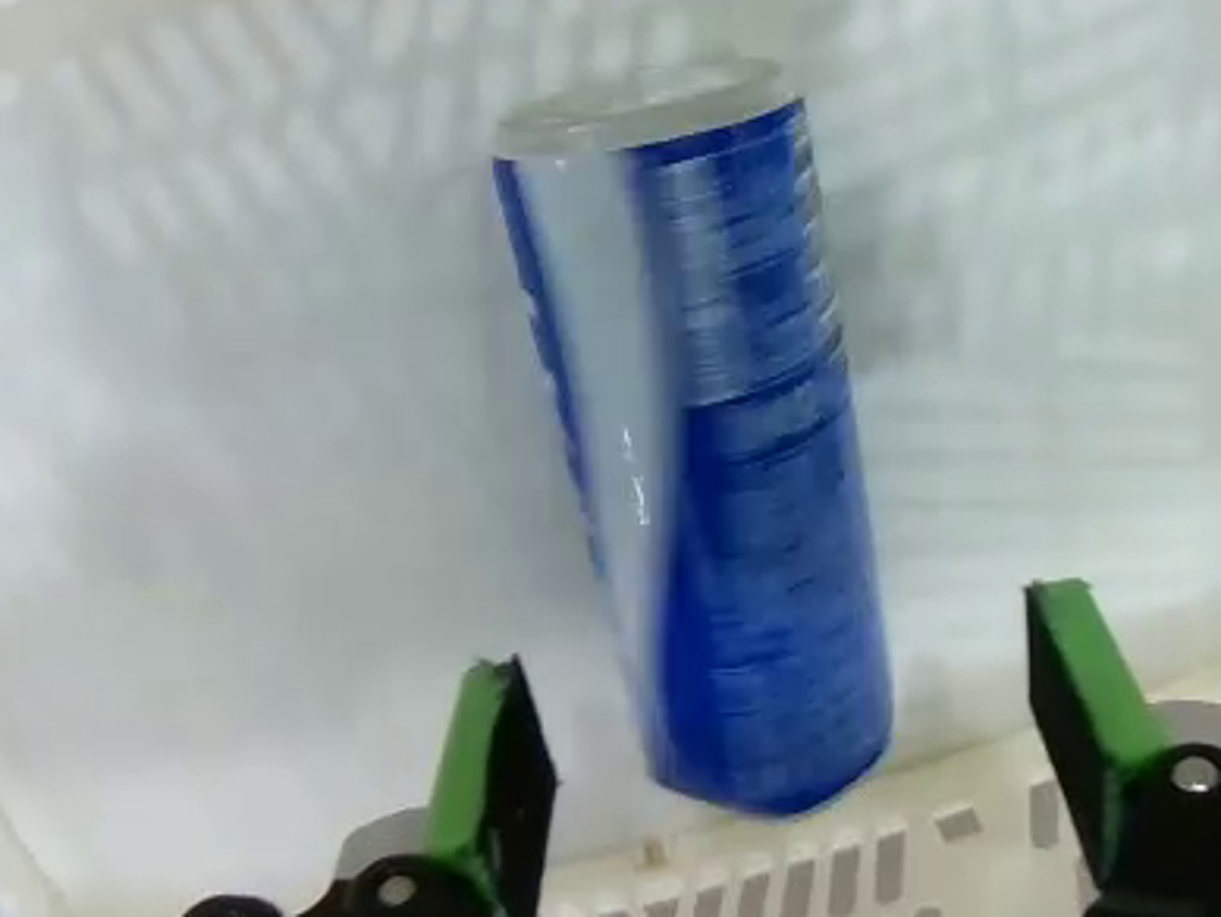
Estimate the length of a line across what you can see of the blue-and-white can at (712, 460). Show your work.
Real span ≈ 14.1 cm
Endpoints: (636, 78), (782, 810)
Apparent span = √((782 - 636)² + (810 - 78)²) = 746 px
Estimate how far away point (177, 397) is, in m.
0.212
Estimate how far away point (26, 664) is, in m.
0.225
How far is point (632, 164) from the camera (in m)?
0.164
